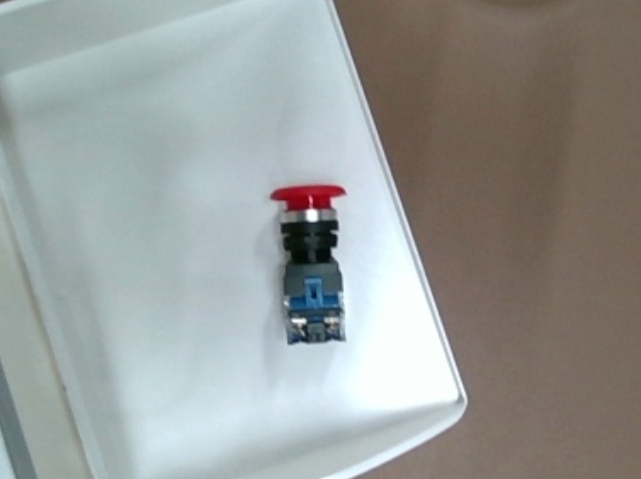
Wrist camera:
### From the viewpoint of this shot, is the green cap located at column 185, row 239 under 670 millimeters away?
This image doesn't seem to have a green cap in it.

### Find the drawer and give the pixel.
column 158, row 118

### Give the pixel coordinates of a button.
column 308, row 262

